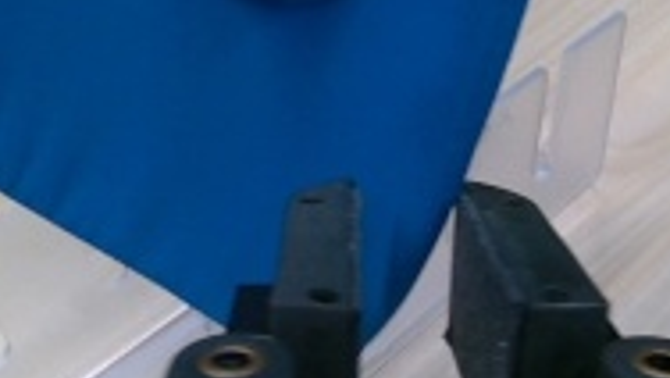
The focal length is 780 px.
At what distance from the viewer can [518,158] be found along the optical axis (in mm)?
222

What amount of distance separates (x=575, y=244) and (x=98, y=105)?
0.526 feet

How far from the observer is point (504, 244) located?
0.094 metres

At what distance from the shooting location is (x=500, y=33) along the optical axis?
0.382 ft

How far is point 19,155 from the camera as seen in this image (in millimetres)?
167

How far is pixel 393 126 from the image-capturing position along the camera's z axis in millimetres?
127

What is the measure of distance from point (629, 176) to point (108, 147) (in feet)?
0.614

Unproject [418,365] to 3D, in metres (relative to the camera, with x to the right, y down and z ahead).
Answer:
(0.025, 0.052, 0.225)

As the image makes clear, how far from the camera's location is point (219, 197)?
155 millimetres

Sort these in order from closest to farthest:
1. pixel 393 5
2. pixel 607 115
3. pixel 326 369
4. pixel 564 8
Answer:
pixel 326 369
pixel 393 5
pixel 607 115
pixel 564 8

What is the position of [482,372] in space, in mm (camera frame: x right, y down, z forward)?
(18, 22, 93)

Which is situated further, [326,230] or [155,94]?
[155,94]

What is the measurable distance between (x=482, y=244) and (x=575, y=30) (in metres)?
0.275

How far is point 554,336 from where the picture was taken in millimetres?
79

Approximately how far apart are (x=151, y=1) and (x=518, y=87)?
10.2cm

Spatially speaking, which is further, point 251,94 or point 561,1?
point 561,1

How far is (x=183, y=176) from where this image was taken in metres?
0.157

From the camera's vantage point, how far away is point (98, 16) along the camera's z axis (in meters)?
0.155

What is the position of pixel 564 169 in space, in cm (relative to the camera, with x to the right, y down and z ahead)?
(7.4, -0.6, 24.7)

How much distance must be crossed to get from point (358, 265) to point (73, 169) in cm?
9.7

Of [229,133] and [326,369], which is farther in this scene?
[229,133]

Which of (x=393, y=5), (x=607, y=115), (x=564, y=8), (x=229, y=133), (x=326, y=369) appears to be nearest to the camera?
(x=326, y=369)

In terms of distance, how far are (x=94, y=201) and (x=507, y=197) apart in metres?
0.093
